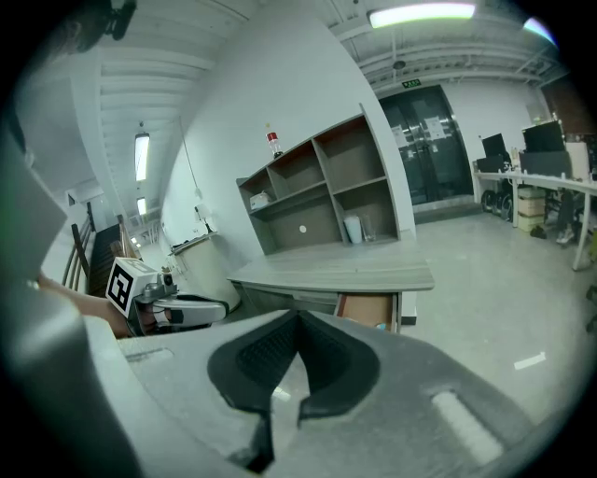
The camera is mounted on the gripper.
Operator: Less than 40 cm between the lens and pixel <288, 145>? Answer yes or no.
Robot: no
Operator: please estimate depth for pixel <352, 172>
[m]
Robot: About 0.649 m from the camera.
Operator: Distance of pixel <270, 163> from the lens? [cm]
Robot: Depth: 72.8 cm.
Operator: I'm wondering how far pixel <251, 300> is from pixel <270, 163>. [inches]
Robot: That's roughly 33.5 in.
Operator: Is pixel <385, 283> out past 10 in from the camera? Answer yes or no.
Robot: yes
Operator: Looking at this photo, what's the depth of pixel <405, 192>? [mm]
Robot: It's 558 mm away.
